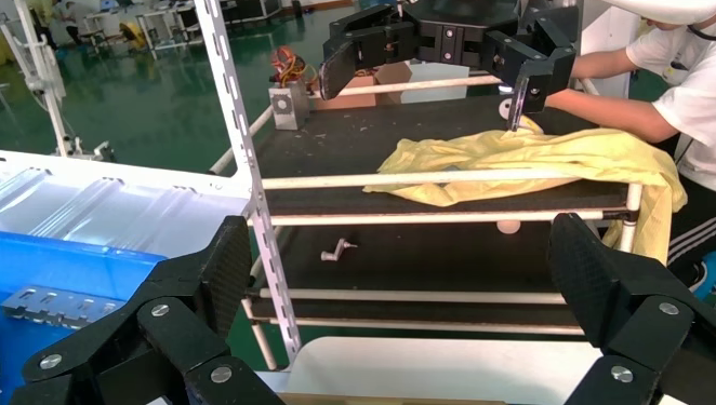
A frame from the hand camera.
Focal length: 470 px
Operator: What is the true 3D distance from the spot at column 349, row 289 to the spot at column 239, row 24? Answer in m.
Robot: 5.30 meters
Operator: How long would a straight line from the spot at column 625, row 115 to the spot at column 611, row 308 be? Answer in m.
Robot: 1.31 meters
Operator: Report the depth value at the spot at column 559, row 67. Answer in m.
Robot: 0.26 meters
Operator: Range to the spot at column 349, row 289? Answer in m.
Robot: 1.40 meters
